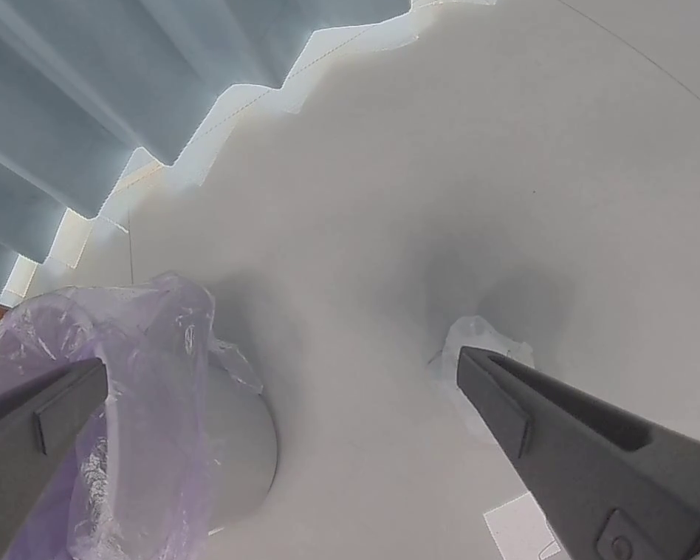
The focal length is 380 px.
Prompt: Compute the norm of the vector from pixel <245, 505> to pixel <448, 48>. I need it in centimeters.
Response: 63.3 cm

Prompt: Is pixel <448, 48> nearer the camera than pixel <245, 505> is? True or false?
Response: false

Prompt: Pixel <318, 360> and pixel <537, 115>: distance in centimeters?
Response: 38.4 cm

